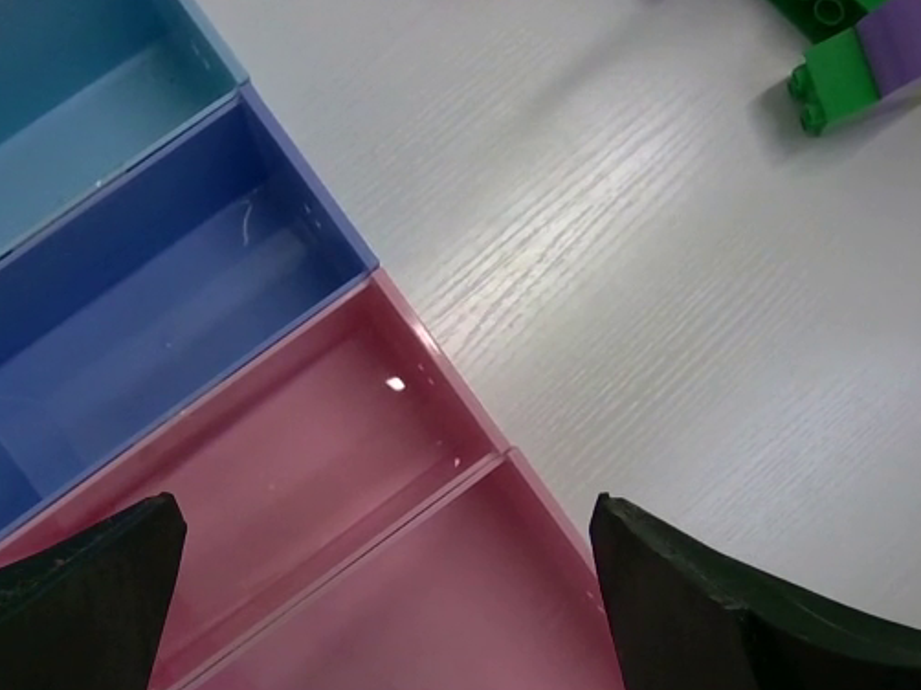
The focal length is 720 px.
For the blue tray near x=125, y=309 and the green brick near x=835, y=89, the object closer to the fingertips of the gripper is the blue tray.
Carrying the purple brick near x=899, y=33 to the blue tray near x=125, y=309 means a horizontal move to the left in the frame.
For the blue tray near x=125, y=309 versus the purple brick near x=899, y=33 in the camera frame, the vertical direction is down.
